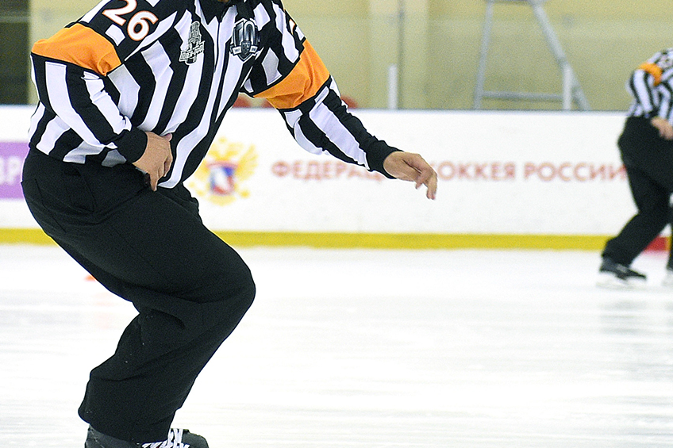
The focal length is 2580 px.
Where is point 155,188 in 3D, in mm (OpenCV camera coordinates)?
(-333, -66, 4728)

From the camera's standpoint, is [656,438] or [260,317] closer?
[656,438]

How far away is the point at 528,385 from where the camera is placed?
7.78m

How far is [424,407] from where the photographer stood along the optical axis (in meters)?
7.01

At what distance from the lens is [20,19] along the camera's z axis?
20.1 meters

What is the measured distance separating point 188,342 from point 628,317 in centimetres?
650

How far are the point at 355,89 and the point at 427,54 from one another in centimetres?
61

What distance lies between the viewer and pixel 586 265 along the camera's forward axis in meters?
16.2

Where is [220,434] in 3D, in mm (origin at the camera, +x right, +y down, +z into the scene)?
(-282, 512, 6251)

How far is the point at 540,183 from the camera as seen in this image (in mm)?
18258

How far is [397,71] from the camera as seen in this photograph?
19161 mm

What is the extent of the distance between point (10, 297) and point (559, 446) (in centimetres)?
625

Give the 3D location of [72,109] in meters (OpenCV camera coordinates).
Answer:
(-0.47, -0.20, 4.55)

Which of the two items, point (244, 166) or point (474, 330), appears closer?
point (474, 330)

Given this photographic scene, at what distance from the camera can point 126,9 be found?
460 centimetres

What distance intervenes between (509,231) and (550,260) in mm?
1451

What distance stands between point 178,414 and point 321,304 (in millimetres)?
5233

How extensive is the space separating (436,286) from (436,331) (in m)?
3.38

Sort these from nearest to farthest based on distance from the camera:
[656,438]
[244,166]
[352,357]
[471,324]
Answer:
[656,438]
[352,357]
[471,324]
[244,166]

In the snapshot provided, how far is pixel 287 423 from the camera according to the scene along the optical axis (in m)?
6.53

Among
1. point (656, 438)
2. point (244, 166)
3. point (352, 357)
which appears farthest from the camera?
point (244, 166)

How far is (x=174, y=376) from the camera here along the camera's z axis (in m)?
4.95

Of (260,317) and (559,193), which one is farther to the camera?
(559,193)
